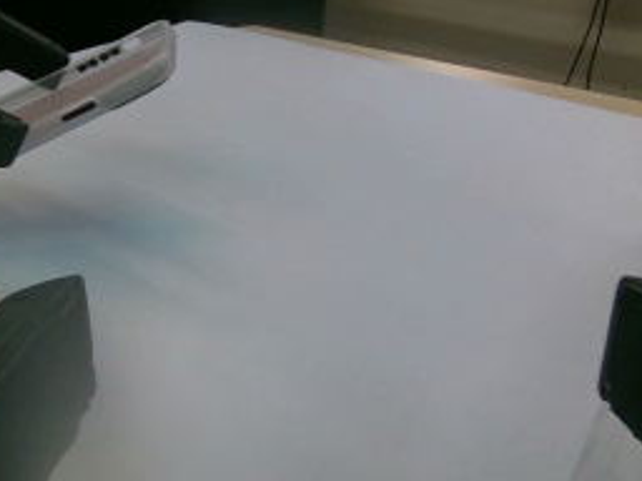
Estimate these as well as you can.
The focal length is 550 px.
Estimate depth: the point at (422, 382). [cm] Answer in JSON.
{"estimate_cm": 20.2}
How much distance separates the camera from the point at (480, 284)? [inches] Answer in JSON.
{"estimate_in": 9.9}
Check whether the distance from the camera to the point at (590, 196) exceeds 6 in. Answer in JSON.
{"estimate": true}
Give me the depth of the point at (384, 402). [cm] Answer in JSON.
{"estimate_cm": 19.5}
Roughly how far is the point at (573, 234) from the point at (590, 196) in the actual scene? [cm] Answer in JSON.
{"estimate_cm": 4.6}
